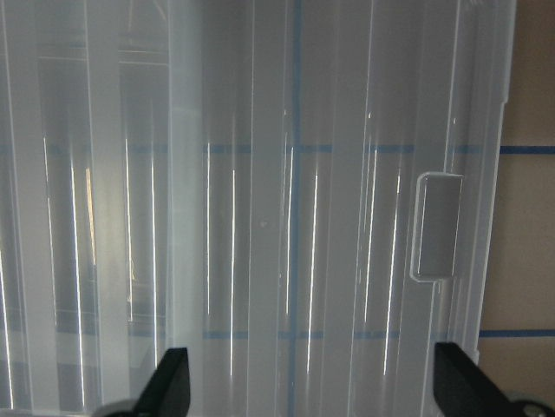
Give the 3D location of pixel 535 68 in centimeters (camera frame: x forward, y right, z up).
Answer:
(47.4, 30.3, 16.6)

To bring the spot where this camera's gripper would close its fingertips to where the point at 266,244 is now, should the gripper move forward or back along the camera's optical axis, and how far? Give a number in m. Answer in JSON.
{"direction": "forward", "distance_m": 0.342}

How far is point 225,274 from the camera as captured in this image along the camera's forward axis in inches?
19.99

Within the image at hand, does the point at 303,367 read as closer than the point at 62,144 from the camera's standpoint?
No

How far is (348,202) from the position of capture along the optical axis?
49.6 centimetres

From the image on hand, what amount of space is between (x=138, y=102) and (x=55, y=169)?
12.8 centimetres

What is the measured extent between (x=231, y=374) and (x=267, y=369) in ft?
0.155

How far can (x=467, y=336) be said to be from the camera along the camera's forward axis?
52.6cm

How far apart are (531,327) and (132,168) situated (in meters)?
0.546

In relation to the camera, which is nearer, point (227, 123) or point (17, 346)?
point (227, 123)

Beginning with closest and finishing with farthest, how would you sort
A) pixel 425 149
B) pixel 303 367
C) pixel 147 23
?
pixel 147 23, pixel 425 149, pixel 303 367

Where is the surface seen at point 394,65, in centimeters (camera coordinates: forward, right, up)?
(47.1, 13.4, 16.7)

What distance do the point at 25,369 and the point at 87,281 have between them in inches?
5.82

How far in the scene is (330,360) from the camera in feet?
1.733

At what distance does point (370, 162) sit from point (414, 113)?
0.077m

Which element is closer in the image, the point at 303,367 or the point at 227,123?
the point at 227,123

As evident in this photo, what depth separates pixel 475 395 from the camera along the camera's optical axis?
114mm

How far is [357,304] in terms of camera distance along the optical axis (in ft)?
1.695

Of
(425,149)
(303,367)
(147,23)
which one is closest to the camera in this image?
(147,23)

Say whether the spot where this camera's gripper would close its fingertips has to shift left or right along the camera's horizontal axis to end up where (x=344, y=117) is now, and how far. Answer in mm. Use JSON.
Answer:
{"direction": "right", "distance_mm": 66}

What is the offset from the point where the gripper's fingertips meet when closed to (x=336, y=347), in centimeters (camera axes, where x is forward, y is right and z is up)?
(36.5, 6.3, -12.4)

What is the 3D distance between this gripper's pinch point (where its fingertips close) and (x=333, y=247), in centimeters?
34.9

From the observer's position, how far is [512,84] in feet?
1.566

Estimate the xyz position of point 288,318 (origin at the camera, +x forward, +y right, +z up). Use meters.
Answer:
(0.518, 0.012, -0.141)

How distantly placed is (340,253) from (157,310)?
241 millimetres

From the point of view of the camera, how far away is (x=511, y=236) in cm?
50.6

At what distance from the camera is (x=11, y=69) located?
0.461m
